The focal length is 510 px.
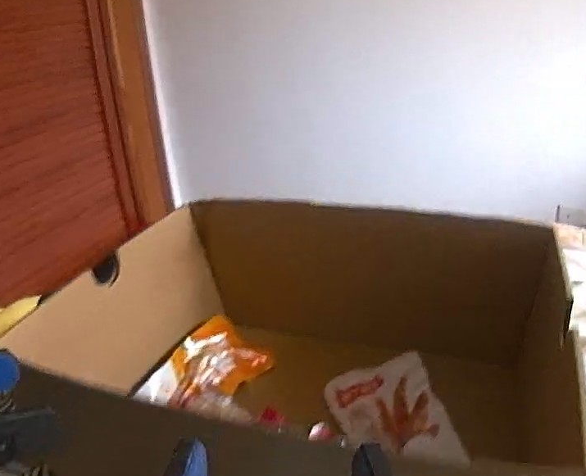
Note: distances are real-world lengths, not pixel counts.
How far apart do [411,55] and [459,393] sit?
5.779 ft

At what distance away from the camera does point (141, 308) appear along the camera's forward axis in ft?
1.219

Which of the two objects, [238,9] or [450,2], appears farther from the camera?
[238,9]

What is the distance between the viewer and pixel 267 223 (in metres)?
0.419

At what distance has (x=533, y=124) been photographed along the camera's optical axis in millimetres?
1790

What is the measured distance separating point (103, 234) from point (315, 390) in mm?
1037

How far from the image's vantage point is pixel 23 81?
3.182ft

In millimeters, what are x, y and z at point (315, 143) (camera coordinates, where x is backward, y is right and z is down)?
(-2155, 95, -408)

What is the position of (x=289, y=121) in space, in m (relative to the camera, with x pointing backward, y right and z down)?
(-2.155, -0.012, -0.507)

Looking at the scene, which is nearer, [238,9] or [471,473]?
[471,473]

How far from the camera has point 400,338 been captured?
0.409m

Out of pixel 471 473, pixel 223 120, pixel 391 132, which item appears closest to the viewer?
pixel 471 473

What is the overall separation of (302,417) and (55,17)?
3.647ft

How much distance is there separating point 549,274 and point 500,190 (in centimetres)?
179.3

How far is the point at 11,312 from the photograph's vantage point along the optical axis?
70.3 centimetres

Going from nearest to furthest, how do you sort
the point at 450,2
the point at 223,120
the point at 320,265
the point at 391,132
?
1. the point at 320,265
2. the point at 450,2
3. the point at 391,132
4. the point at 223,120

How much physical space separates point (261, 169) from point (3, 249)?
1463 millimetres

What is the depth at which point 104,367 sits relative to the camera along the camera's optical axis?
33.0cm

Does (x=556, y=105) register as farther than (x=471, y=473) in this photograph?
Yes

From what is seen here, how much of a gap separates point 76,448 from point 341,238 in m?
0.249

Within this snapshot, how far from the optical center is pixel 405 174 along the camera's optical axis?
6.796 feet

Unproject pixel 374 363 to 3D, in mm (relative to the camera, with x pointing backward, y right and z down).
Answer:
(-400, 68, 101)

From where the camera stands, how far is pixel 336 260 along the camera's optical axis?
40.6 cm
